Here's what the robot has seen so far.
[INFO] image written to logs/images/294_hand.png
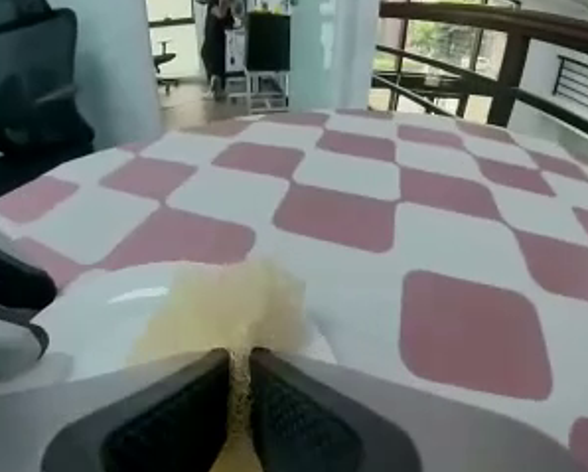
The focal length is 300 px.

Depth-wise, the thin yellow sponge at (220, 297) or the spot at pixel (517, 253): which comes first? thin yellow sponge at (220, 297)
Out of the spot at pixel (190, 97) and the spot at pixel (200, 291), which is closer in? spot at pixel (200, 291)
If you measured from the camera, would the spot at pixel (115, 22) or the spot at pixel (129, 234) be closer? spot at pixel (129, 234)
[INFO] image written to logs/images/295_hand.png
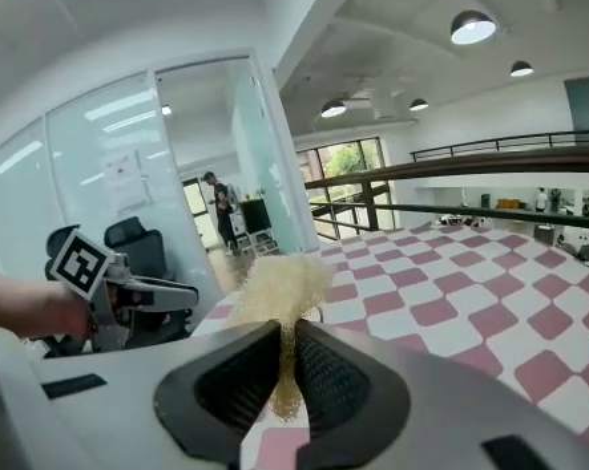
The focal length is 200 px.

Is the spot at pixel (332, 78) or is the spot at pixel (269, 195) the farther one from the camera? spot at pixel (332, 78)
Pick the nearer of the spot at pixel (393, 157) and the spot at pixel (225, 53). spot at pixel (225, 53)
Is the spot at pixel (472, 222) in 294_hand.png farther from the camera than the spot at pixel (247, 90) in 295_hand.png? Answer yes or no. no
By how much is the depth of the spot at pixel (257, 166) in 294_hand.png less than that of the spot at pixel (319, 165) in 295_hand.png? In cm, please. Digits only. 521.9
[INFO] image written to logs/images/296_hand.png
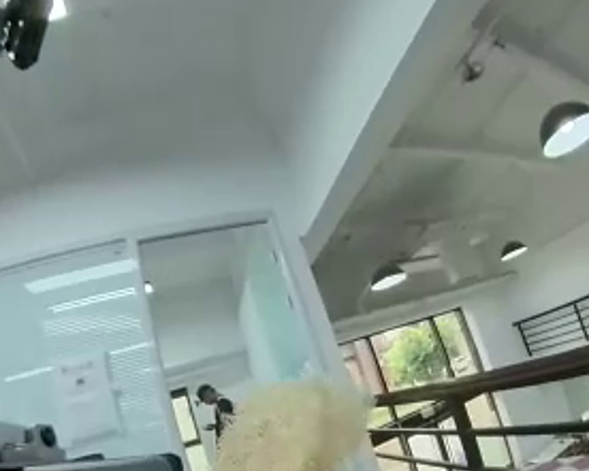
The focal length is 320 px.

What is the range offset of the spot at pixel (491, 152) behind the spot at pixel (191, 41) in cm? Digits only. 222.9
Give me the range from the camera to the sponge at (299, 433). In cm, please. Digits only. 9.2
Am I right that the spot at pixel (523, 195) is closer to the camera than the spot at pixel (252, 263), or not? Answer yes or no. no
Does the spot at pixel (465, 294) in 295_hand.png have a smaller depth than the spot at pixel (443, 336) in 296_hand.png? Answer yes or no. yes
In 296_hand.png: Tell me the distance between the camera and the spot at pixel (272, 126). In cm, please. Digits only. 257.3
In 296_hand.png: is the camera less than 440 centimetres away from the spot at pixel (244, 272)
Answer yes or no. yes
